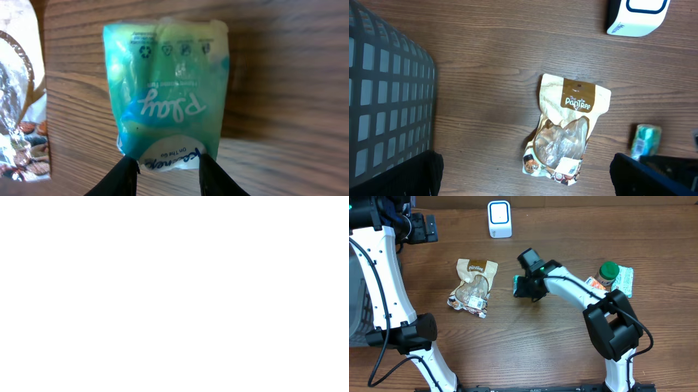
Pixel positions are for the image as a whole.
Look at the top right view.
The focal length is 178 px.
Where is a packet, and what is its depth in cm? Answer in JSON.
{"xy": [646, 141], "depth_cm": 36.7}
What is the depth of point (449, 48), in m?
0.389
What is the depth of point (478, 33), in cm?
39.0
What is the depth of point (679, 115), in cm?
40.2
